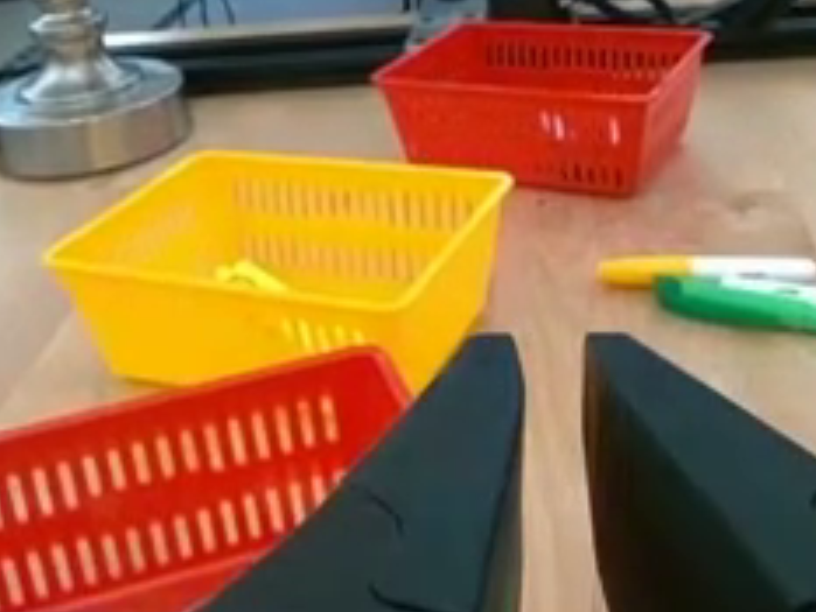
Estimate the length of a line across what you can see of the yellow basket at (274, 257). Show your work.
Physical size: about 17.0 cm
Edges: (47, 265), (491, 271)
Size in pixels = sqrt((491 - 47)^2 + (271 - 265)^2) = 444 px
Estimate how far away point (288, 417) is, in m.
0.344
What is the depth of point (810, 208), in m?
0.544
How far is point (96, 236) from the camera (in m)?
0.456
